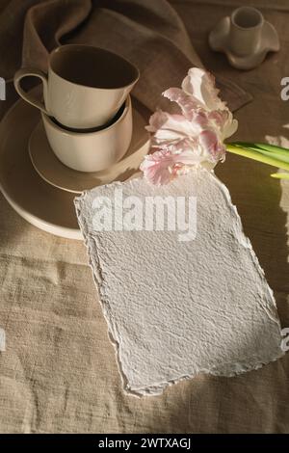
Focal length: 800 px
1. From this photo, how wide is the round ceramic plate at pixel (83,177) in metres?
~0.120 metres.
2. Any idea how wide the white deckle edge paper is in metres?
~0.158 metres.
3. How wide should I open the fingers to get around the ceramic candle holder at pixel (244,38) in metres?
~0.084 metres.
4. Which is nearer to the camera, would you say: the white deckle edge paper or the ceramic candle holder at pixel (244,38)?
The white deckle edge paper.
